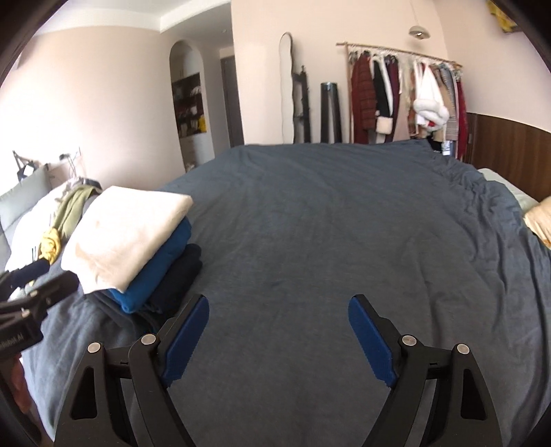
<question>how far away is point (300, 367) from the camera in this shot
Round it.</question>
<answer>approx. 0.20m</answer>
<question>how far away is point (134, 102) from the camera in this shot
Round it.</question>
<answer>approx. 1.56m</answer>
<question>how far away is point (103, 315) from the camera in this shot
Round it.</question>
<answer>approx. 0.25m</answer>
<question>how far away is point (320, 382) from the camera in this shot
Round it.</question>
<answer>approx. 0.18m</answer>
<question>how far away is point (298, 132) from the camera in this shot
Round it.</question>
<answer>approx. 1.74m</answer>
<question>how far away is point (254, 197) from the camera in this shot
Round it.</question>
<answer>approx. 0.62m</answer>
